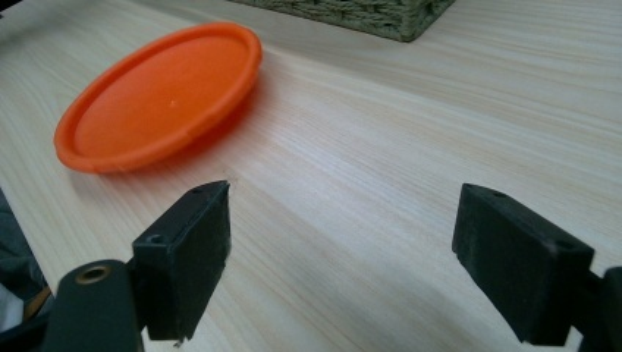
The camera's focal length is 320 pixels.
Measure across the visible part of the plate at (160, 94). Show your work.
Real size ≈ 14.5 cm
Opposite edges: (59, 159), (259, 42)
Apparent size = √((259 - 59)² + (159 - 42)²) = 232 px
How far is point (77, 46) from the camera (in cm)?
34.9
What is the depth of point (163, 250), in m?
0.06
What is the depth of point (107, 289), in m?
0.06
